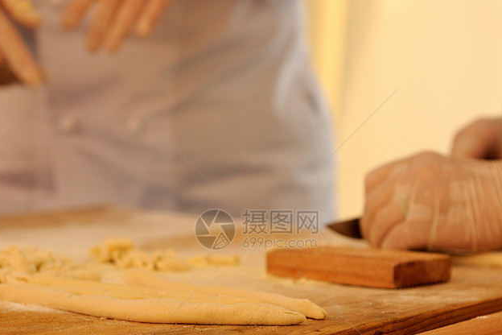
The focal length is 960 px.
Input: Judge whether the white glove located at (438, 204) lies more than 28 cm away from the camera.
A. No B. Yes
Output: B
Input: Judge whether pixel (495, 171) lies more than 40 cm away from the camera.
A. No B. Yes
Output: B
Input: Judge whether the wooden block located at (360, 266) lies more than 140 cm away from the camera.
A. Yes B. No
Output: B
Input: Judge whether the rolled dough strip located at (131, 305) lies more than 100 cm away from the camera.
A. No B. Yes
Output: A
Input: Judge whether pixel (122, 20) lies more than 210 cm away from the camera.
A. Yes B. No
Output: B
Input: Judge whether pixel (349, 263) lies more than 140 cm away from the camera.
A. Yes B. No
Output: B
